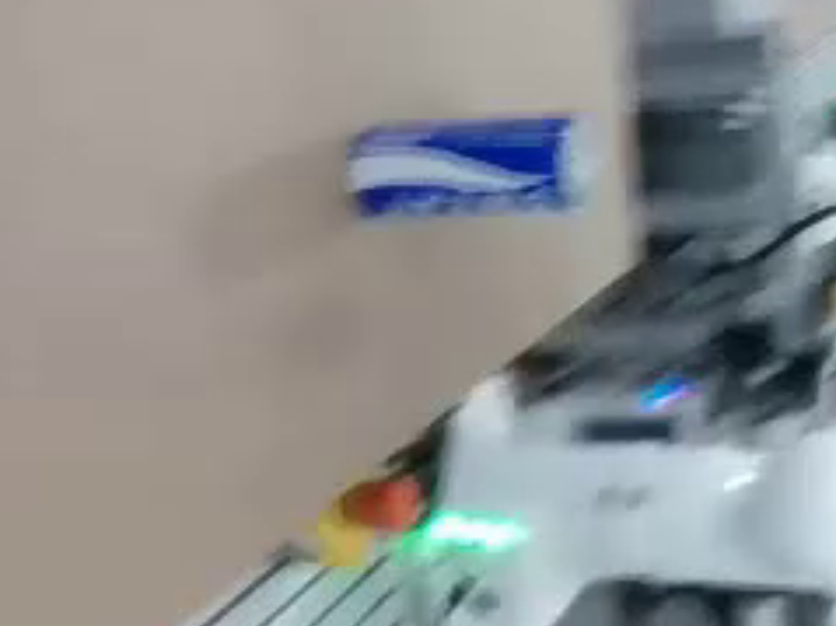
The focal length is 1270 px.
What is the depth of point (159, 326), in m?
0.54
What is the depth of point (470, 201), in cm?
67.6
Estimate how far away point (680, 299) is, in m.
2.89
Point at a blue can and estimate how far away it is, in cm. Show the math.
Pixel: (407, 166)
Edges: (465, 123), (467, 210)
Apparent size = √((467 - 465)² + (210 - 123)²) = 87 px
True size ≈ 4.8 cm
Depth = focal length · true size / apparent size = 1270 · 4.8 / 87 = 70.1 cm
